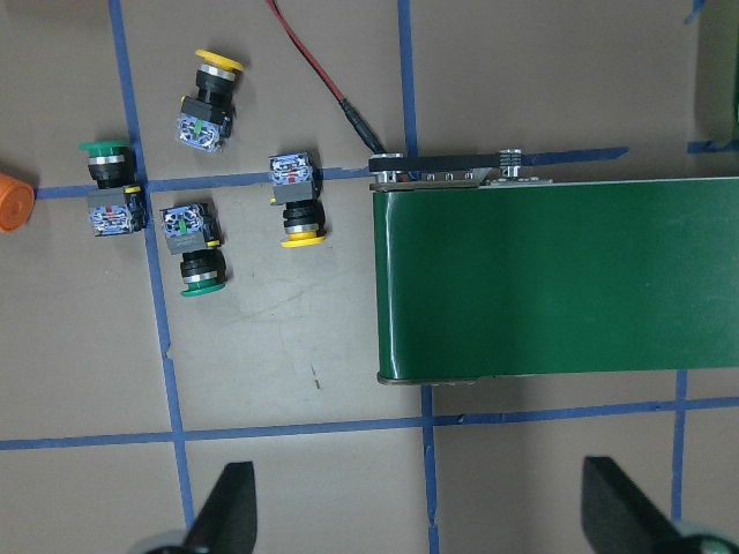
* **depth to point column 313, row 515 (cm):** 53.4
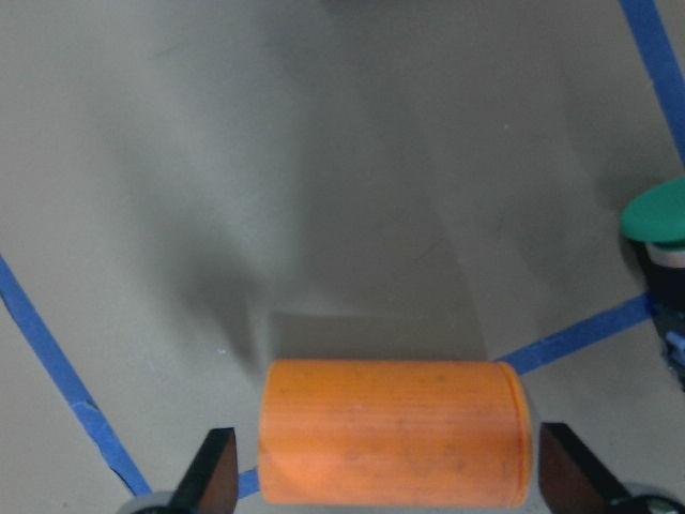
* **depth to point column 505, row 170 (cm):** 17.3
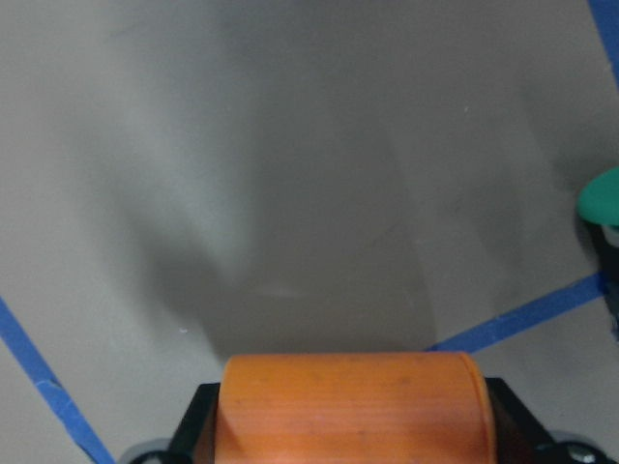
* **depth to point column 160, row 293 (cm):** 18.1
